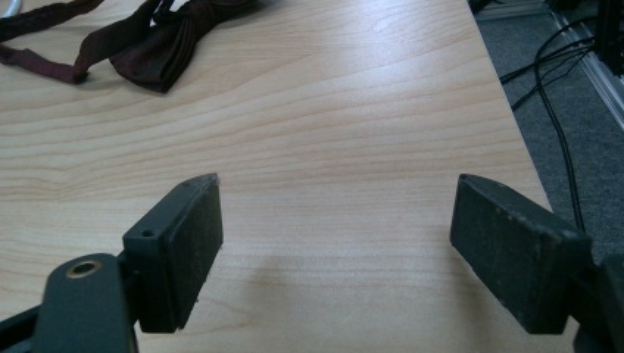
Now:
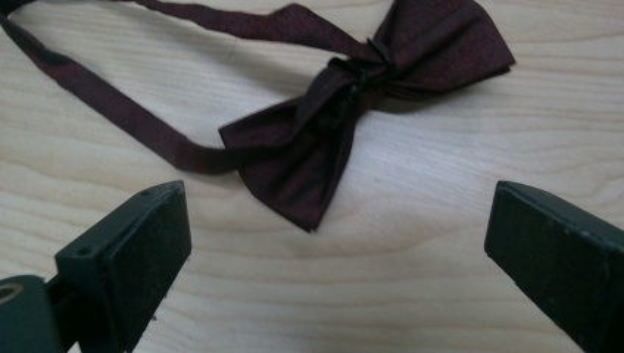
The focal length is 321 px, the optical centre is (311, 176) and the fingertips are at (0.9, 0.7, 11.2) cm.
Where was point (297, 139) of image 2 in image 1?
[152, 32]
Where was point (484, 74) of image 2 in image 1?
out of view
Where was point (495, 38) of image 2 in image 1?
out of view
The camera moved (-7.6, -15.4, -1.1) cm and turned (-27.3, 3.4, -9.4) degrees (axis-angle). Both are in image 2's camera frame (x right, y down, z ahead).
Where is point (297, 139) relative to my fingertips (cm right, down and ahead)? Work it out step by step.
Match in image 1: (152, 32)
Lens distortion: small
Corrected for the turn = (152, 32) rotated by (27.3, -3.4, 9.4) degrees = (95, -290)
Parallax in y = -290 − 139 = -429 px
Pixels from centre = -290 − 176 = -466 px
Depth = (focal length × move down − pixels from centre × move ahead) / parallax = (321 × (-15.4) − (-466) × (-1.1)) / (-429) = (-4943.4 − 512.6) / (-429) = -5456 / (-429) = 12.7 cm
Right of the camera = (x − centre x) × depth / focal length = (297 − 311) × 12.7 / 321 = -0.6 cm
Down from the camera = (y − centre y) × depth / focal length = (139 − 176) × 12.7 / 321 = -1.5 cm
From the fingertips = (right, down, depth) − fingertips = (-0.6, -1.5, 12.7) − (0.9, 0.7, 11.2) = (-1.5, -2.2, 1.5) cm
Would closing now pinch that exact spot? no
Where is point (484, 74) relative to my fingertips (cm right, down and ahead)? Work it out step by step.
Match in image 1: out of view, so can't triangulate
Depth by eye ≈ 13.0 cm
Right of the camera = (x − centre x) × depth / focal length = (484 − 311) × 13.0 / 321 = 7.0 cm
Down from the camera = (y − centre y) × depth / focal length = (74 − 176) × 13.0 / 321 = -4.1 cm
From the fingertips = (right, down, depth) − fingertips = (7.0, -4.1, 13.0) − (0.9, 0.7, 11.2) = (6.1, -4.8, 1.8) cm
Would closing now pinch that exact spot? no
